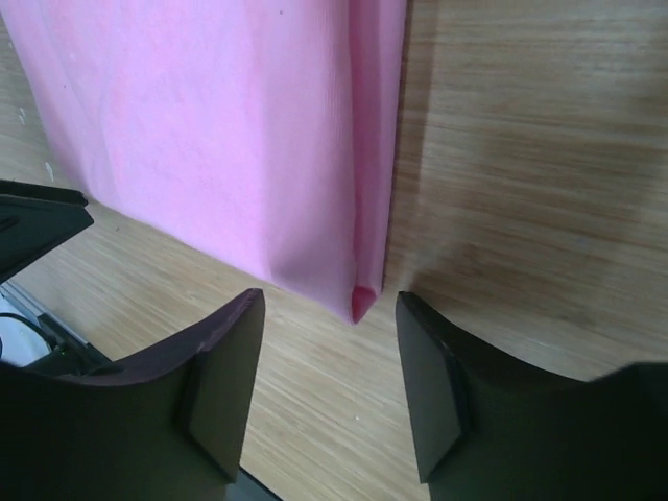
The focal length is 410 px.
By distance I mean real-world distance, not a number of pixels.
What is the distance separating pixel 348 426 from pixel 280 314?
6.9cm

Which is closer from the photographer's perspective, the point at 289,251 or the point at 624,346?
the point at 624,346

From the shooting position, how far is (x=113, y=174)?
0.702 ft

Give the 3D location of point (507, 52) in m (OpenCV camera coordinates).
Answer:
(0.042, -0.049, 0.100)

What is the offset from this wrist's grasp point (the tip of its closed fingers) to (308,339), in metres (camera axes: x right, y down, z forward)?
(-0.011, 0.026, 0.052)

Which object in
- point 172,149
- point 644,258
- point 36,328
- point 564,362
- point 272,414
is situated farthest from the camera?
point 36,328

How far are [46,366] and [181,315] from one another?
309 millimetres

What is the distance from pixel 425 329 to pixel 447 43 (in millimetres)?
75

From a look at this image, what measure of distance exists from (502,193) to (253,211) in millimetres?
86

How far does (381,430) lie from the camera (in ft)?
0.644

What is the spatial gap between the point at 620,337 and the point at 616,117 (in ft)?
0.196

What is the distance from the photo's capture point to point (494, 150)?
0.112 metres

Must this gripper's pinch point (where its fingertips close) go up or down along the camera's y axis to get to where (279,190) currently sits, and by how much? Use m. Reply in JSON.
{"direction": "up", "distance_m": 0.038}

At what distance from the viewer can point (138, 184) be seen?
19.6 cm

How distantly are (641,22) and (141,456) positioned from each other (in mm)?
123

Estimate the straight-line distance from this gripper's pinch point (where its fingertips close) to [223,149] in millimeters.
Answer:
67

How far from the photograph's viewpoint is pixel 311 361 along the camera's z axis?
0.208m

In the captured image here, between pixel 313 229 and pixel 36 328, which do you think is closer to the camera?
pixel 313 229

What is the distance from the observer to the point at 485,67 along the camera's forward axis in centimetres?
10.4

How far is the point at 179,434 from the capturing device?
0.235ft

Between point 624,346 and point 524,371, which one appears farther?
point 624,346

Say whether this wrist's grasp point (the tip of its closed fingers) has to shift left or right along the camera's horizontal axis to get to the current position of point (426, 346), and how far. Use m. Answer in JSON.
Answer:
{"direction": "right", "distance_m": 0.026}

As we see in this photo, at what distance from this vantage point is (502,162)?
112mm

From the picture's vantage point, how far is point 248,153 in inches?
5.59

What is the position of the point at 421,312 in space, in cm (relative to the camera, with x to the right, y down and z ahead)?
(2.5, 1.8, 12.0)

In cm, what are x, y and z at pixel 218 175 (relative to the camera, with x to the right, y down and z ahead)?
(-4.5, -2.9, 15.7)

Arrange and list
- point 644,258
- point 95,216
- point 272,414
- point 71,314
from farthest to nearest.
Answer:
1. point 71,314
2. point 95,216
3. point 272,414
4. point 644,258
